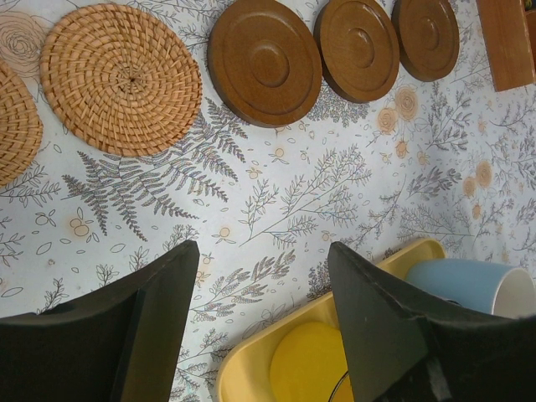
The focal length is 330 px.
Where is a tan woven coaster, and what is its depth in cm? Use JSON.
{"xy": [121, 79], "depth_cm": 22.9}
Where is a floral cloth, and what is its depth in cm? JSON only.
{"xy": [432, 159], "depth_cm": 40.4}
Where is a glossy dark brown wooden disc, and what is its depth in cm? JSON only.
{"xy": [265, 64], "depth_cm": 28.4}
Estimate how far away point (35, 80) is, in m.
0.210
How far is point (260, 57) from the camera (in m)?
0.282
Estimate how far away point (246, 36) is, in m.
0.272
